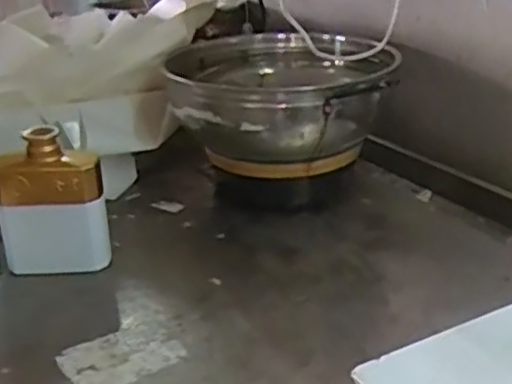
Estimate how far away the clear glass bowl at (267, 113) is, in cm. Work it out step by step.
Endpoints: (162, 64), (400, 64)
True size: about 33.2 cm
Size in pixels = 400 - 162 = 238 px
Focal length: about 650 px
Depth = focal length * true size / size in pixels = 650 * 33.2 / 238 = 90.7 cm
